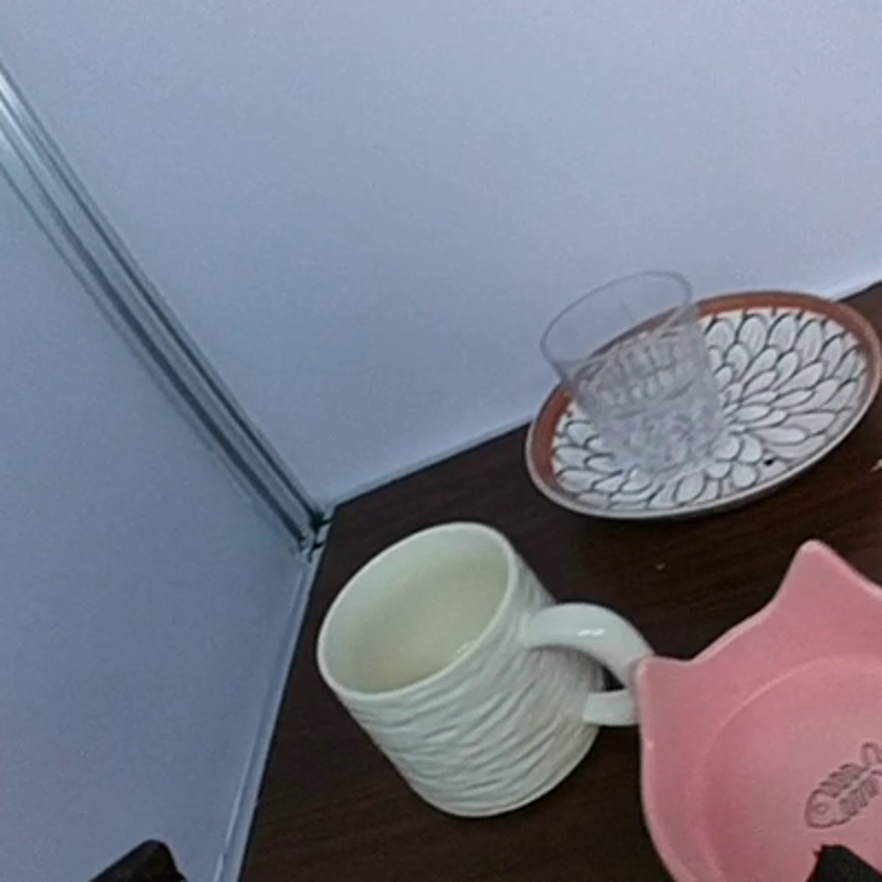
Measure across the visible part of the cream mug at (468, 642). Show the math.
True size ≈ 12.0 cm
Endpoints: (391, 547), (571, 768)
Size in pixels = √((571 − 391)² + (768 − 547)²) = 285 px
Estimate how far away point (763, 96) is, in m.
0.41
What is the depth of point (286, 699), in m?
0.43
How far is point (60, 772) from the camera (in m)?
0.32
